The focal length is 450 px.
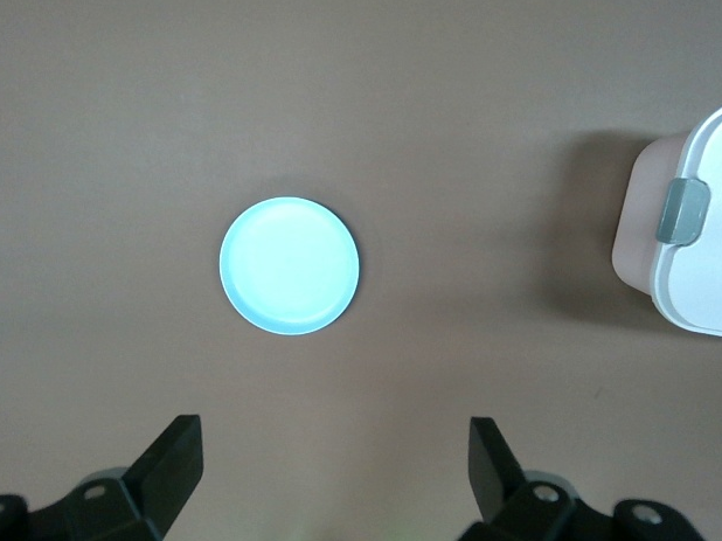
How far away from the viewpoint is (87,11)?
568 mm

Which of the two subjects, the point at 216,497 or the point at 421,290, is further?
the point at 216,497

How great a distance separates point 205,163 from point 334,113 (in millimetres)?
183

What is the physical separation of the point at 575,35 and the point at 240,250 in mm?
510

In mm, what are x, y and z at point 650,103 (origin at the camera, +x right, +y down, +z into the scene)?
(369, -213, 571)

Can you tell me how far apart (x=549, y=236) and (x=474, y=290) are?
0.402 feet

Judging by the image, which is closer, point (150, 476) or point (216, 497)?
point (150, 476)

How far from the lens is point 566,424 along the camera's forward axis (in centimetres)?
65.3

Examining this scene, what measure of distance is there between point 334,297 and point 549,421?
361mm

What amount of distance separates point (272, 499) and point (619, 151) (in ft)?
2.291

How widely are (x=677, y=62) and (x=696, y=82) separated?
0.036m

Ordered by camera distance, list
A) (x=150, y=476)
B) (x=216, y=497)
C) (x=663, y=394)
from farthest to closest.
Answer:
(x=216, y=497) → (x=663, y=394) → (x=150, y=476)

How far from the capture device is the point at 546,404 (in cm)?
64.8

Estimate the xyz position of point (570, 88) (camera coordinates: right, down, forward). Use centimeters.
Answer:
(26.6, -23.2, 57.0)

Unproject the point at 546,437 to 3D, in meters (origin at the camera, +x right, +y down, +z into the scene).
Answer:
(0.272, 0.245, 0.658)

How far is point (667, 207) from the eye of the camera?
0.451m

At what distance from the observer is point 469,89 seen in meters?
0.574

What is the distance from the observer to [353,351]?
64.1 centimetres

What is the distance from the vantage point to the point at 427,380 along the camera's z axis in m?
0.647

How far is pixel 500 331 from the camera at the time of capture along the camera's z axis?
63.1 cm

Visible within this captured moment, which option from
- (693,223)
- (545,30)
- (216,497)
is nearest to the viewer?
(693,223)

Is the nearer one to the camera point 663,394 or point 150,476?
point 150,476

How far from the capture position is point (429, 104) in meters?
0.578
